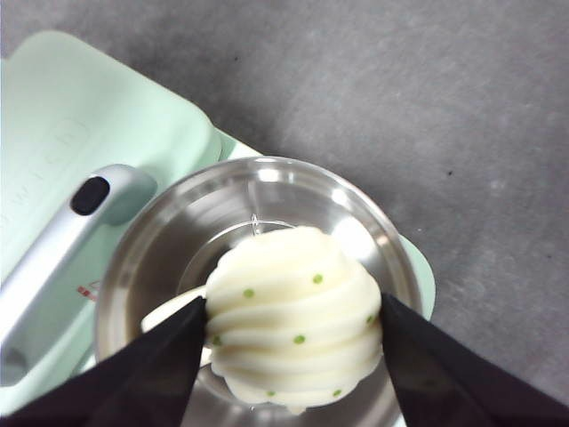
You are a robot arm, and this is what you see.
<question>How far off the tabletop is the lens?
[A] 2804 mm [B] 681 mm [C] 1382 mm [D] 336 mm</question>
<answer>D</answer>
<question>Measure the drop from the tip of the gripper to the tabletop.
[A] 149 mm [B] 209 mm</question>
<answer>B</answer>
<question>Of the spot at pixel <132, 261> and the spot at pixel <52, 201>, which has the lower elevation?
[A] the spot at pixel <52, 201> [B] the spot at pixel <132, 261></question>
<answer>A</answer>
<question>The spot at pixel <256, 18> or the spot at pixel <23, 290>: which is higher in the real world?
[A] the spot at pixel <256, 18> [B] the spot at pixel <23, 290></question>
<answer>B</answer>
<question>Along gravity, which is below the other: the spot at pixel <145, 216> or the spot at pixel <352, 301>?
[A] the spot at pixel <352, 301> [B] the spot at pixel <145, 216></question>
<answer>B</answer>
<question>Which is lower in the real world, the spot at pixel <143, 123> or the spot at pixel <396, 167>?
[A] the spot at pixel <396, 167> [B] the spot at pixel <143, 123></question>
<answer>A</answer>
